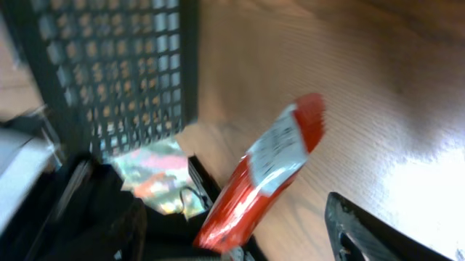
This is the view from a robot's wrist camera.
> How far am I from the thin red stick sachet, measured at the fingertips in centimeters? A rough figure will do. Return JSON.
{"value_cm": 3}
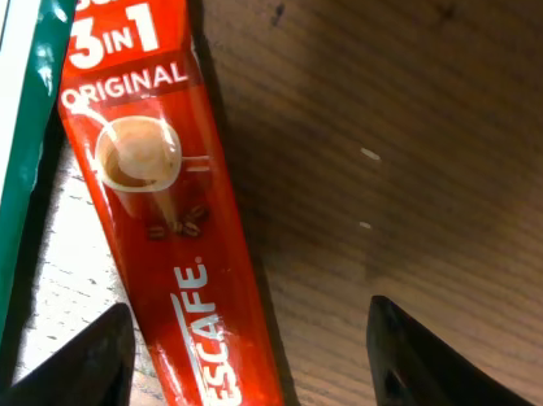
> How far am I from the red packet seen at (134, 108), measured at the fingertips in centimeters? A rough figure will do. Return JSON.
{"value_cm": 6}
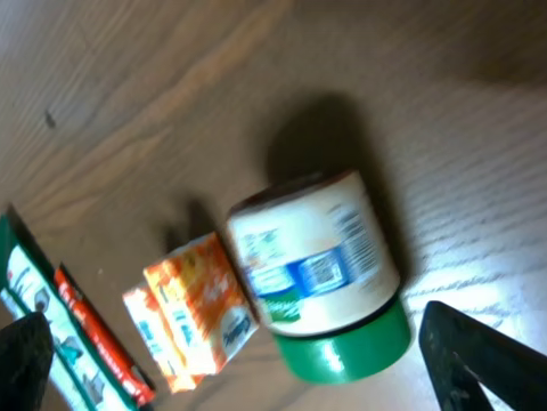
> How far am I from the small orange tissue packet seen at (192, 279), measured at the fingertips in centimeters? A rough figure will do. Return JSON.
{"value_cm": 13}
